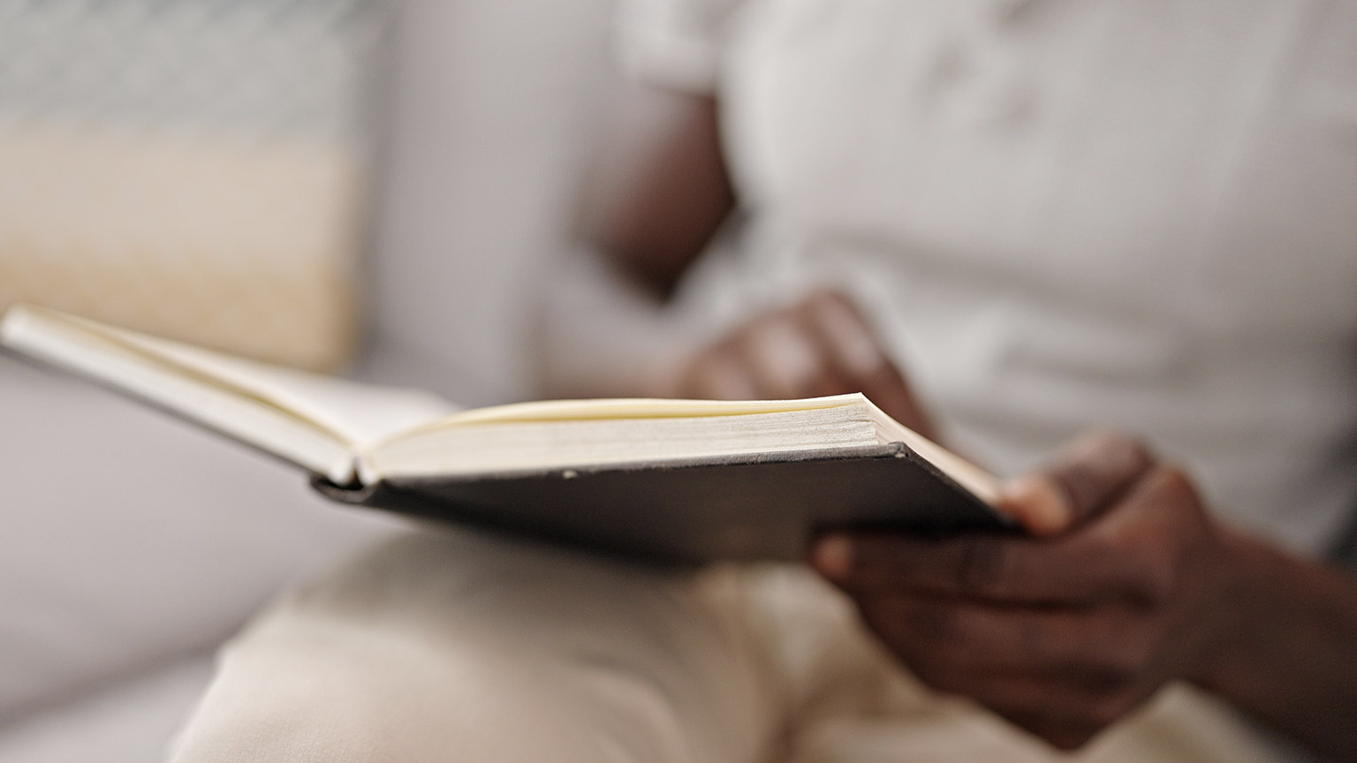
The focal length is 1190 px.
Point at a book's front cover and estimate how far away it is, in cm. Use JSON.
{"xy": [699, 502], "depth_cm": 27.0}
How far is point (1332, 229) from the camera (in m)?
0.40
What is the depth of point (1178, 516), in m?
0.32
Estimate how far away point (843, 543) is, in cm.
31.9
